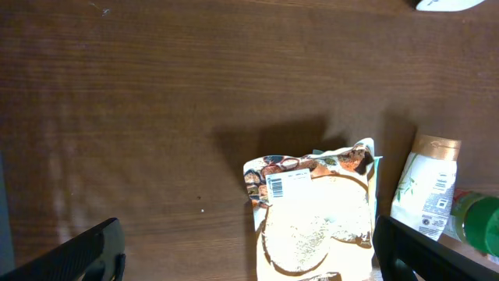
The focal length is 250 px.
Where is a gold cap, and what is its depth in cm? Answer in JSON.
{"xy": [440, 148], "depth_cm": 30.3}
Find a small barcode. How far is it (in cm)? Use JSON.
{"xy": [276, 183], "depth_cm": 27.9}
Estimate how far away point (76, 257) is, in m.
0.070
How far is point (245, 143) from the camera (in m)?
0.307
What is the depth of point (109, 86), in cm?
27.3
